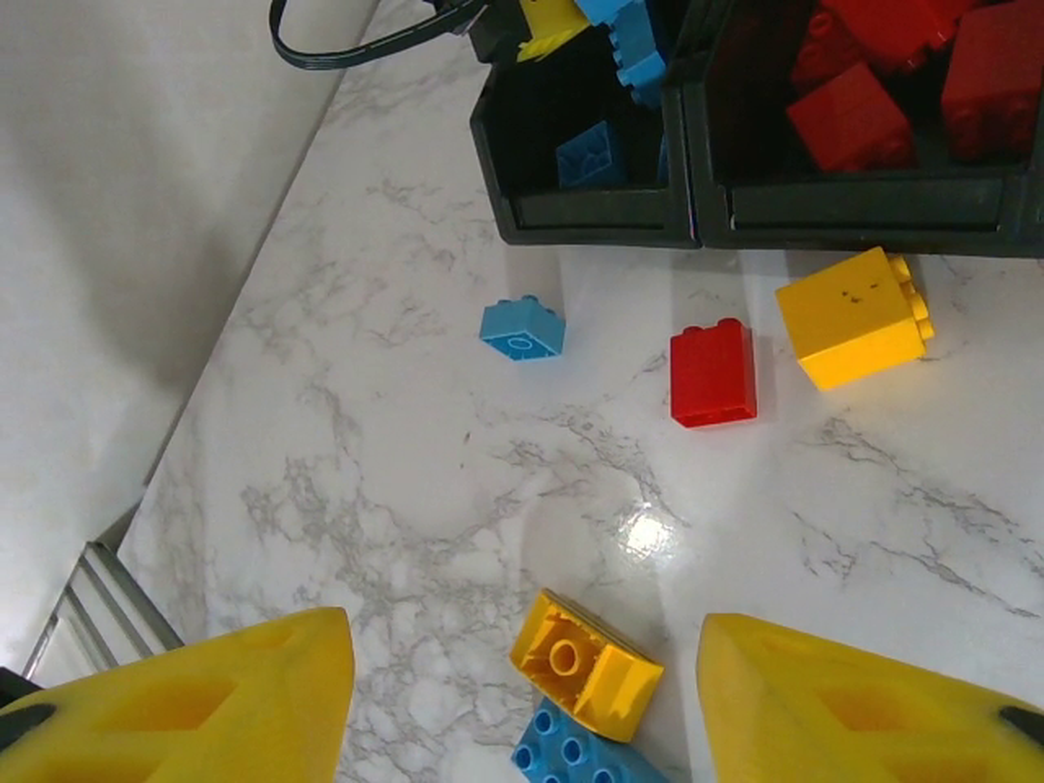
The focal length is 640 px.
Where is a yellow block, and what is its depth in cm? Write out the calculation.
Location: (852, 318)
Endpoints: (837, 262), (875, 372)
Size in pixels = sqrt((875 - 837)^2 + (372 - 262)^2) = 116 px
True size ≈ 4.3 cm
Depth = focal length * true size / size in pixels = 640 * 4.3 / 116 = 23.7 cm
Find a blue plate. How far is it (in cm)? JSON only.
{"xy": [588, 756], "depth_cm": 23.5}
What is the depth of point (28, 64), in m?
0.521
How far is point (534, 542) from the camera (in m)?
0.308
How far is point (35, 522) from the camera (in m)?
0.588
